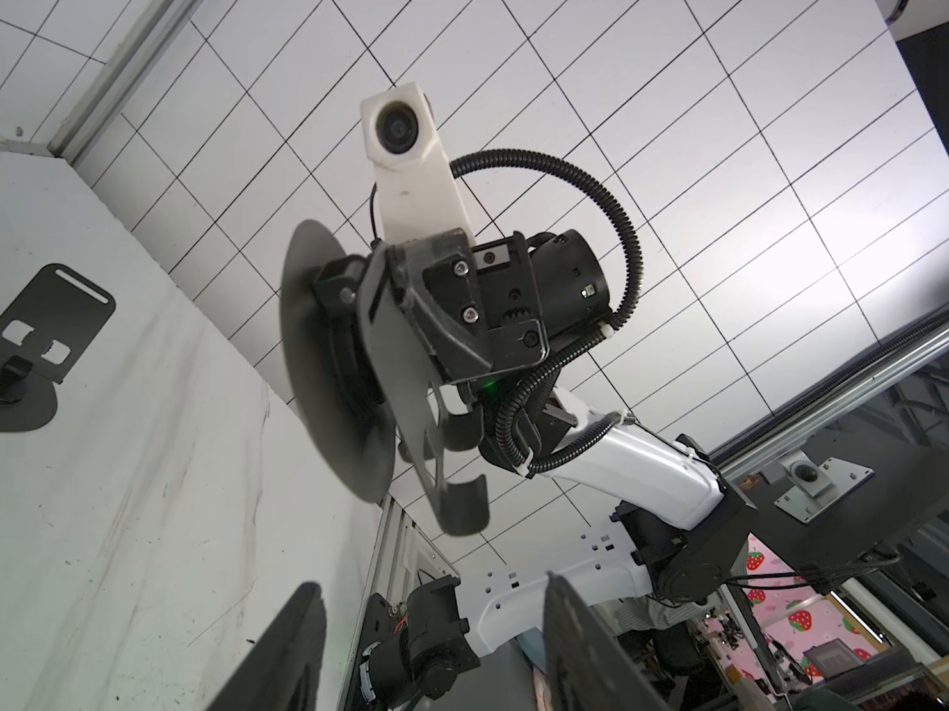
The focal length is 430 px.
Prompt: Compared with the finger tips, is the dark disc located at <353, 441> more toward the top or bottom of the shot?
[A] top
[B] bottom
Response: A

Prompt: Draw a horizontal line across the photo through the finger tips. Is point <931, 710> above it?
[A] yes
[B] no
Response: B

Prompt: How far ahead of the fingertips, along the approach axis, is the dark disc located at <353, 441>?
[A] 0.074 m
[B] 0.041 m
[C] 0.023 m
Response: B

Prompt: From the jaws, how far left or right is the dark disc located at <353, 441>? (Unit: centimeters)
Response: 1.8 cm left

